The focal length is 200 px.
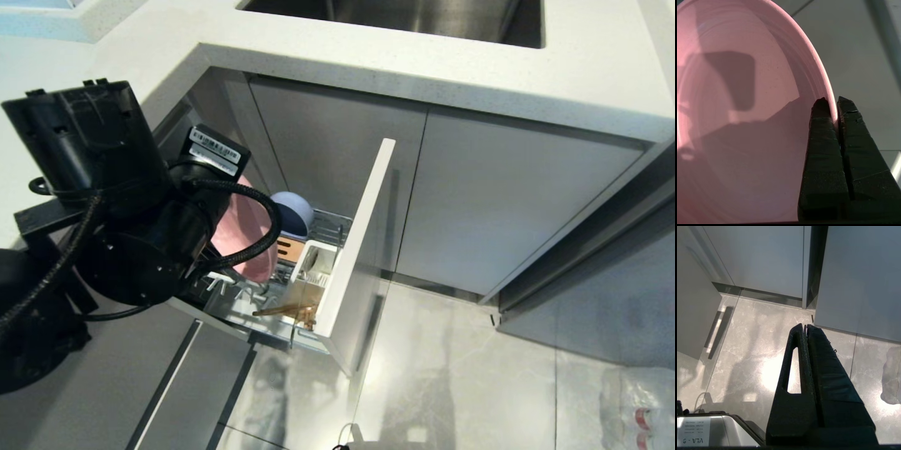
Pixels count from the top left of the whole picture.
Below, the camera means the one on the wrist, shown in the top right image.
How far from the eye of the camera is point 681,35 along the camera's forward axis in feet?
0.555

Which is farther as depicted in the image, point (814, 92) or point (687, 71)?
point (687, 71)

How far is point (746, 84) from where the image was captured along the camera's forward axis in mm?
164

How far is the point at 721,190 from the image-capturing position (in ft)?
0.584

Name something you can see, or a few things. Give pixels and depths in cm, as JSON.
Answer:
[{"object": "pink plate", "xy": [723, 124], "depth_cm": 18.1}]

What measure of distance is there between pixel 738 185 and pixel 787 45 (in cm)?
11.8

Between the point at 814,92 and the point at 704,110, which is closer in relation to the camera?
the point at 814,92

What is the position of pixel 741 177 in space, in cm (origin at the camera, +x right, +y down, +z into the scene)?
(-3.8, 5.3, 17.3)

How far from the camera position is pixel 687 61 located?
178 mm

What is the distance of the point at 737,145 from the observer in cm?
17.6

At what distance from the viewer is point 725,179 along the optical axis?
17.9 cm

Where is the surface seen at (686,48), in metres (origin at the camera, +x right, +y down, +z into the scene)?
(-0.080, -0.050, 0.174)

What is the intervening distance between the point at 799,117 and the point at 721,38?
0.285 ft

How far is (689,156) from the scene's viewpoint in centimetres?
18.7

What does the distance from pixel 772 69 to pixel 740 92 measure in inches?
1.40

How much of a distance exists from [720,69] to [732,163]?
0.078 m

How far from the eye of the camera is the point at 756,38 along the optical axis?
149mm
